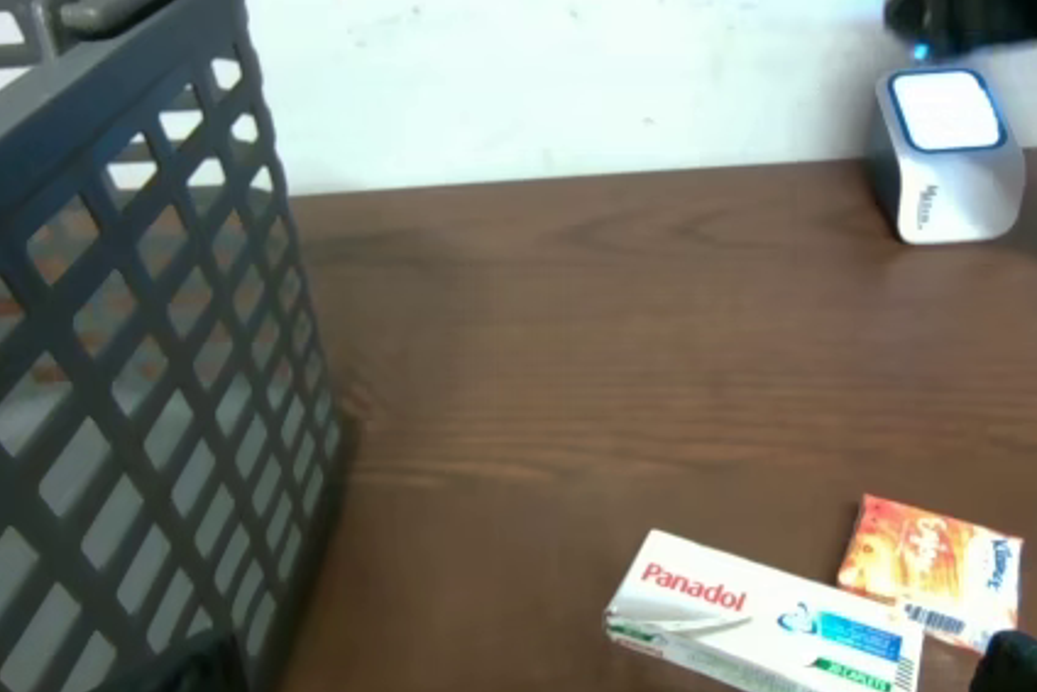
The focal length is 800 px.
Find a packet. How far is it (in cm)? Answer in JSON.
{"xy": [930, 563], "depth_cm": 34.9}
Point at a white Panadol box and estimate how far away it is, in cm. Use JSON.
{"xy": [783, 636], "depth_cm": 33.2}
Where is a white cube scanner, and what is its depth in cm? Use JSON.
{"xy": [947, 162], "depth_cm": 53.4}
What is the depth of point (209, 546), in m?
0.27
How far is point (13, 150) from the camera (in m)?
0.16
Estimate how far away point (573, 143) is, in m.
0.66
